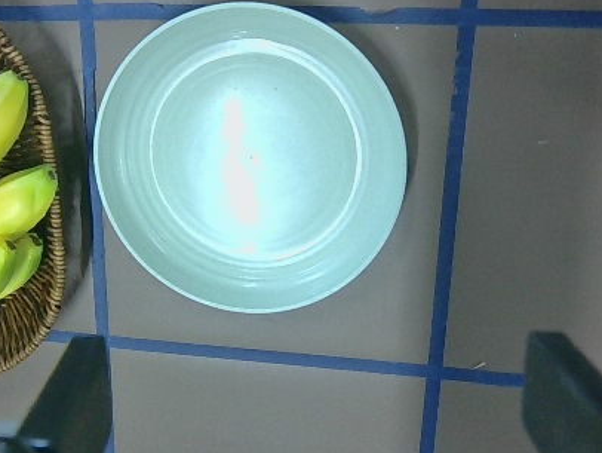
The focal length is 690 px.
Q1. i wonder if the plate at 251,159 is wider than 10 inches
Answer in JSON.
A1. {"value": false}

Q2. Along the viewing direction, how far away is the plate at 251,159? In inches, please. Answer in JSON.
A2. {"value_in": 17.6}

